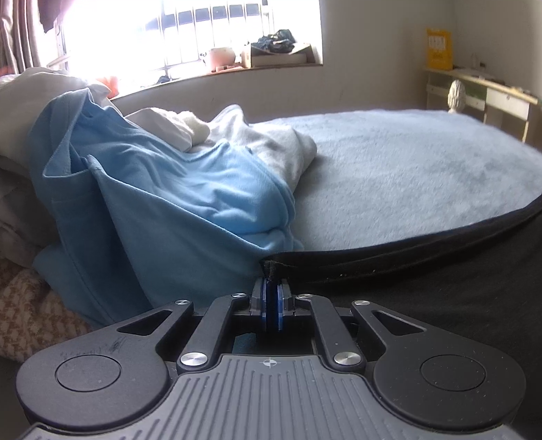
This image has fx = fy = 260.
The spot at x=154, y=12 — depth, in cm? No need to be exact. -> 126 cm.
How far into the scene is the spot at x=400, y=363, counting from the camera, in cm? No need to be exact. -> 5 cm.
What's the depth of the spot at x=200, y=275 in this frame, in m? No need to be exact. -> 0.14 m.
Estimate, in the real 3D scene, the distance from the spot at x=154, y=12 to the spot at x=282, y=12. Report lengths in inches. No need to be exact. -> 36 in.
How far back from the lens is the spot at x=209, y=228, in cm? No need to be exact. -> 15 cm.
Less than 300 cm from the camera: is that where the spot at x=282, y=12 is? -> Yes.
